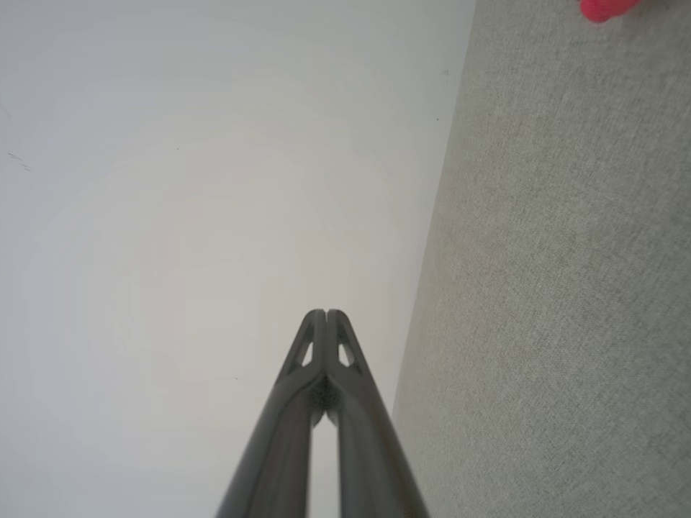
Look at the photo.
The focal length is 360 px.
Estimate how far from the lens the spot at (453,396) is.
33.7 centimetres

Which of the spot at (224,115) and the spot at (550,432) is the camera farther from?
The spot at (224,115)

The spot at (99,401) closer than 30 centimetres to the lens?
Nope

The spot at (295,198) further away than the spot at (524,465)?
Yep

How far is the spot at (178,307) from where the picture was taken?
57.8 centimetres

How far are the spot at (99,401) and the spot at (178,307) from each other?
25.4 centimetres

